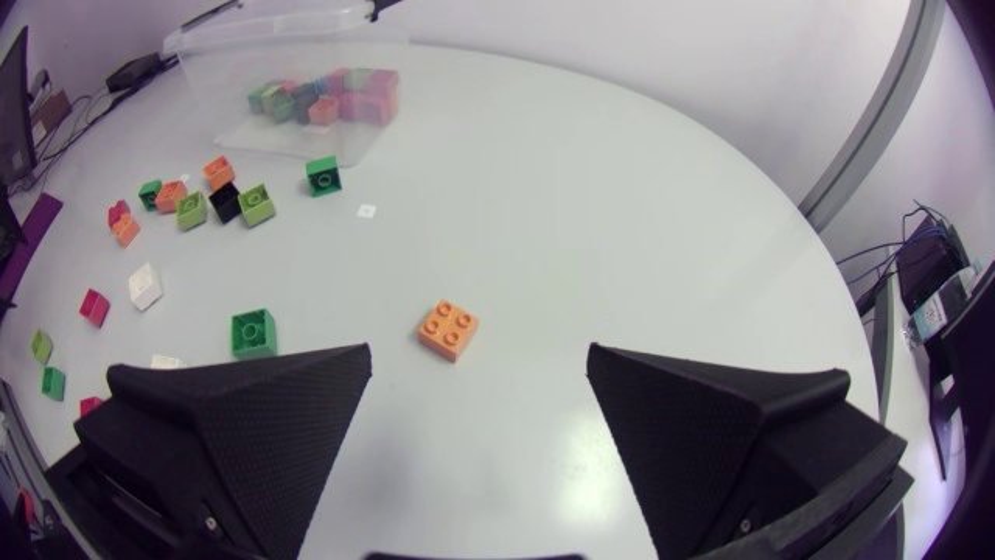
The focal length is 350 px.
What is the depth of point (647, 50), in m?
0.529
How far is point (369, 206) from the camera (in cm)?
32.3
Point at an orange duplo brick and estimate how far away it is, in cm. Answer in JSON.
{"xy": [446, 329], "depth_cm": 24.0}
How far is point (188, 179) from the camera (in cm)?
32.3
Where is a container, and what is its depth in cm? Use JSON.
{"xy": [296, 92], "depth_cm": 27.3}
